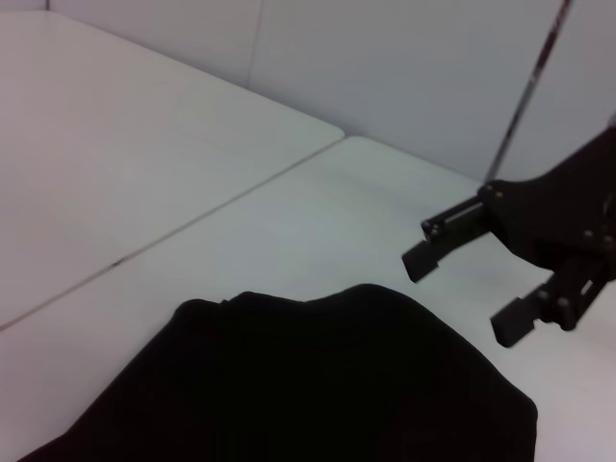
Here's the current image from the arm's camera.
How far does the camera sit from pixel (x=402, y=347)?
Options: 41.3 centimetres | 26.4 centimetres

41.3 centimetres

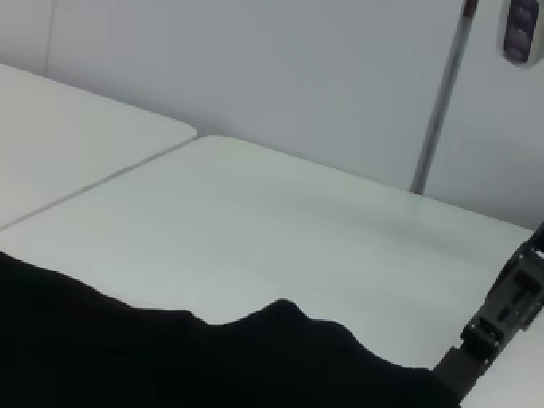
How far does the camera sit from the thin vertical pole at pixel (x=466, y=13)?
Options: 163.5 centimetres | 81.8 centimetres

81.8 centimetres

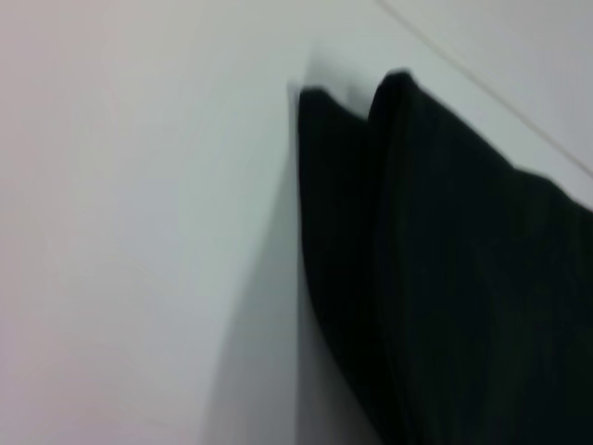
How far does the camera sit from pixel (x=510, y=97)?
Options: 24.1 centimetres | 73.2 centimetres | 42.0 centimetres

42.0 centimetres

